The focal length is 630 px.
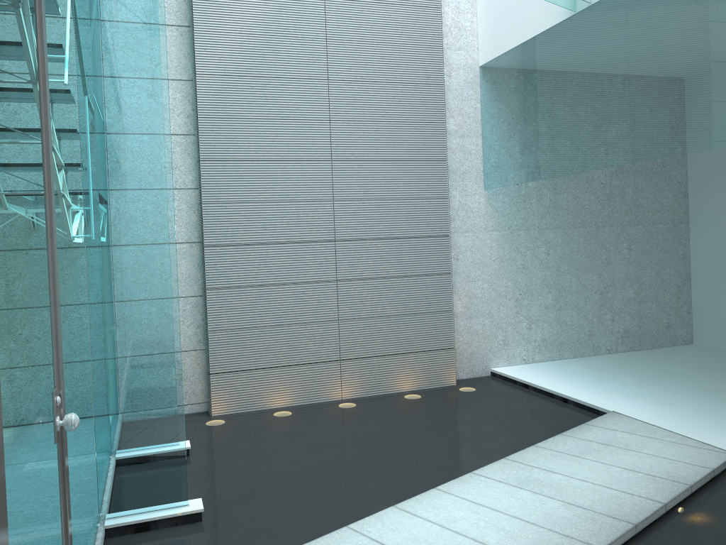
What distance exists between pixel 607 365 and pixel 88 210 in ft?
14.7

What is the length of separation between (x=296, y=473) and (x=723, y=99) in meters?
2.95

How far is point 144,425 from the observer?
2.81 metres

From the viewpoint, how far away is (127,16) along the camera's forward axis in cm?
278

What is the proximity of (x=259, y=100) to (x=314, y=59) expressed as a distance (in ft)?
1.79

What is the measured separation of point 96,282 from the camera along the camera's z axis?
9.00 ft

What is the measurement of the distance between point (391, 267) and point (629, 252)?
2541 millimetres

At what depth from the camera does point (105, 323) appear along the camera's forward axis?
2.76 meters

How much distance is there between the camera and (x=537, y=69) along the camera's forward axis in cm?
469

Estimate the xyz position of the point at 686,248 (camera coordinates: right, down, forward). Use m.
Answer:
(3.22, -0.03, 6.24)

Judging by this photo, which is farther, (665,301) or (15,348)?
(665,301)

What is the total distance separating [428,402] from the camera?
4710 millimetres

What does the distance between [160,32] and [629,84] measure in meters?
2.71

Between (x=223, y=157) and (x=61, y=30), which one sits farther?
(x=223, y=157)

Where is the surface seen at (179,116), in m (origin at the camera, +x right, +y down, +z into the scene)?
(-1.37, -1.00, 4.67)

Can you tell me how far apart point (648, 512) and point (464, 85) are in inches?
150

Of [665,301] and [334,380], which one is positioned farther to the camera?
[665,301]

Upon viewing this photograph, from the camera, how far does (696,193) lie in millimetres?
6156

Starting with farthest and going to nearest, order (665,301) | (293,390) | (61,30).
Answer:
(665,301)
(293,390)
(61,30)

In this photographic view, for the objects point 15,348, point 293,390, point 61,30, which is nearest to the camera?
point 15,348

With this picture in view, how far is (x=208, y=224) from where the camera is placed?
15.0ft

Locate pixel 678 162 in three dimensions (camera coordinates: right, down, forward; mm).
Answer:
(3114, -874, 6208)

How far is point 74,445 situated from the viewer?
6.74 ft
